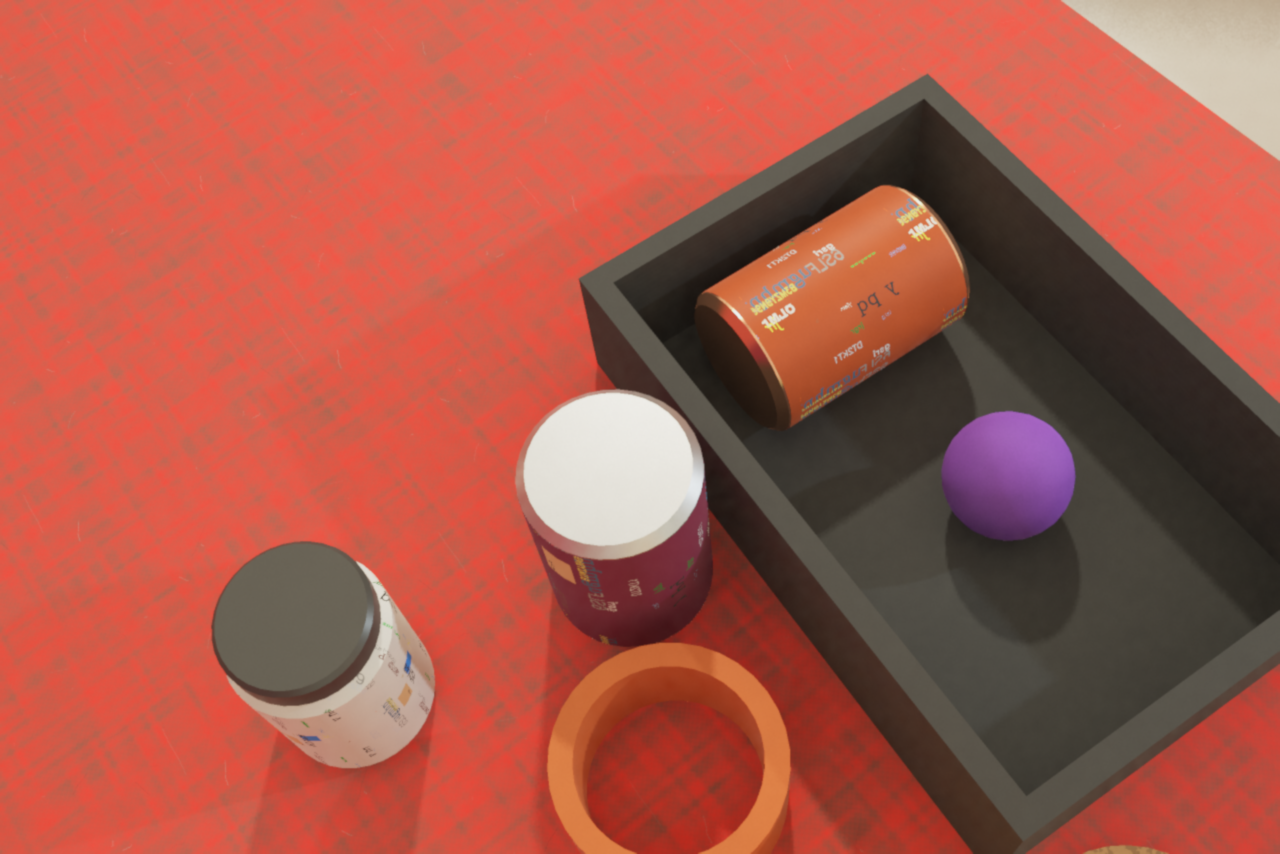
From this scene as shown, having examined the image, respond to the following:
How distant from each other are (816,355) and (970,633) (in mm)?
139

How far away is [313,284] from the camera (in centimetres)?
71.1

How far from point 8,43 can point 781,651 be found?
1.966ft

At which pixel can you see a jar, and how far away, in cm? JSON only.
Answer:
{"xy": [323, 654], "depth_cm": 50.3}

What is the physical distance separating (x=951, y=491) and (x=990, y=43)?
0.30m

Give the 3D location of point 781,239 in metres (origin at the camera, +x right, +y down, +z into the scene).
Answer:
(0.070, -0.093, 0.662)

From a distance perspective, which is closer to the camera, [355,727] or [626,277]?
[355,727]

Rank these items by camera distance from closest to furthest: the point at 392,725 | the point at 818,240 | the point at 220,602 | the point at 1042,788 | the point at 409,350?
1. the point at 1042,788
2. the point at 220,602
3. the point at 392,725
4. the point at 818,240
5. the point at 409,350

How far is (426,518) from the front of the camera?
64.0 cm

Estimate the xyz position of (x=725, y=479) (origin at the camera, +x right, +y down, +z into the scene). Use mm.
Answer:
(36, 22, 571)

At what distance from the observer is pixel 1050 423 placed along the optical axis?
0.63 meters

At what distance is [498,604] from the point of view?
61.6 cm

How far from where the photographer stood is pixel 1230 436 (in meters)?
0.57

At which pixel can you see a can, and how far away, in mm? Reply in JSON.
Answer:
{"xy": [833, 306], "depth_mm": 591}

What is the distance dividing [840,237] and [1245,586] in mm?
234

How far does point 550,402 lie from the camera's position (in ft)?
2.18

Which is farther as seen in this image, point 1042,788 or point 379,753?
point 379,753

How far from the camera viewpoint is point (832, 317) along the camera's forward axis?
0.59 m

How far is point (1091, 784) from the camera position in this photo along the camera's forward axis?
48.4 cm
